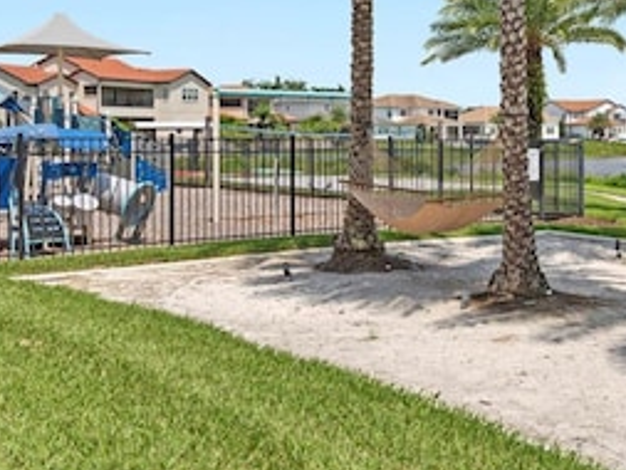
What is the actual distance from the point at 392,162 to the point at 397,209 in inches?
389

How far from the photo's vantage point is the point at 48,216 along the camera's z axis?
15438 millimetres

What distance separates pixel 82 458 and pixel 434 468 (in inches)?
72.8

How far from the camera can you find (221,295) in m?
11.3

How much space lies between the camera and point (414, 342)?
876cm

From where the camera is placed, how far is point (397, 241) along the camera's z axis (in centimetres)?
1644

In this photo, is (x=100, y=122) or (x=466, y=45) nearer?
(x=100, y=122)

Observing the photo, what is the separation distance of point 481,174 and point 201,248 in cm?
974

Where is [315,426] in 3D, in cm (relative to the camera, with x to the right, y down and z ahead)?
(4, 112, 592)

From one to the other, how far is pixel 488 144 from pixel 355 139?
7.89 m

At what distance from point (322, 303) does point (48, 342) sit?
3.29m

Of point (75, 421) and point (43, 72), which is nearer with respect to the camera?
point (75, 421)

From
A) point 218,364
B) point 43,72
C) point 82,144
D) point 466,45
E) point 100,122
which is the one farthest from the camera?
point 43,72

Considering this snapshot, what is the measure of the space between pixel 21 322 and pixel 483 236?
972cm

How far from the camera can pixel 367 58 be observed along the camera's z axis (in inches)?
511

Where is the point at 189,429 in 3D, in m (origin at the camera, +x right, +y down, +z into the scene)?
(-0.68, 1.11, 5.95)

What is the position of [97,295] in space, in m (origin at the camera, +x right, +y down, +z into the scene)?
(-2.27, 0.62, 11.18)

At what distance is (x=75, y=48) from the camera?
19.5 m

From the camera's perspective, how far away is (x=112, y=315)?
381 inches

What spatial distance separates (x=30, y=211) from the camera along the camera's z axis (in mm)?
15343

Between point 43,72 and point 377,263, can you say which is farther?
point 43,72

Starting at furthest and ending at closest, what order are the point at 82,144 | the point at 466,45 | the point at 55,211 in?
the point at 466,45
the point at 82,144
the point at 55,211

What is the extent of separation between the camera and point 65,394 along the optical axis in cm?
678
